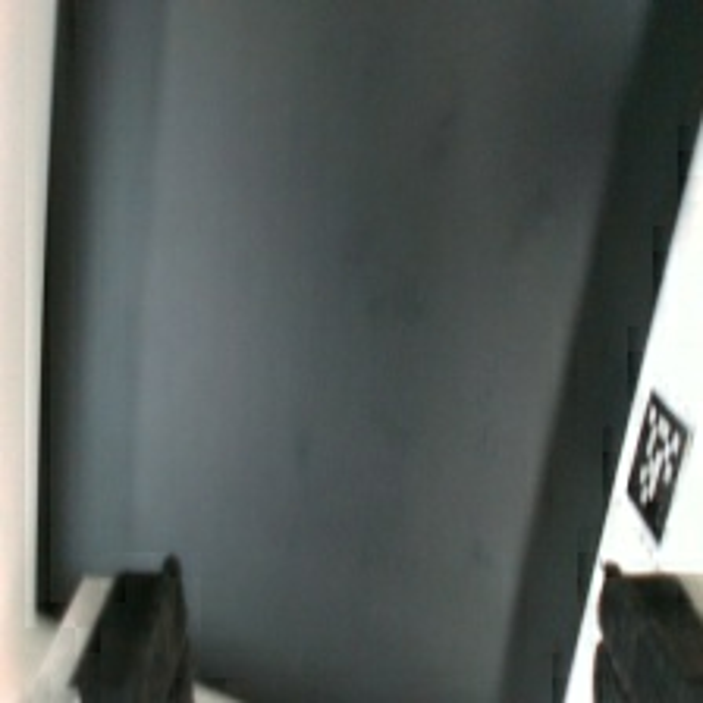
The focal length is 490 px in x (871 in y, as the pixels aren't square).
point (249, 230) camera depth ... 154 mm
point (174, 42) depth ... 148 mm
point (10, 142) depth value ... 151 mm
